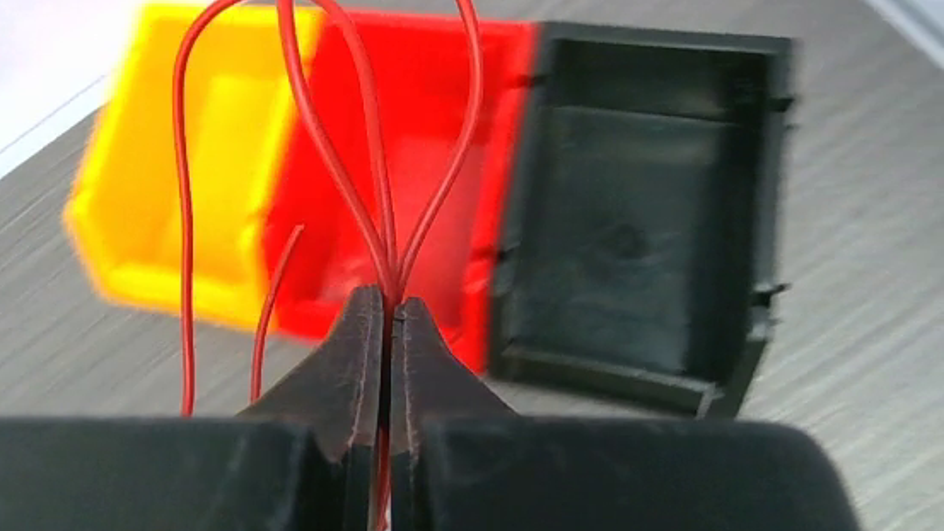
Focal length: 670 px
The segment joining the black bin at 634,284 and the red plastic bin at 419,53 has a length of 178 millimetres.
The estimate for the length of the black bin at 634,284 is 180 millimetres.
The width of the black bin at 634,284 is 116 millimetres.
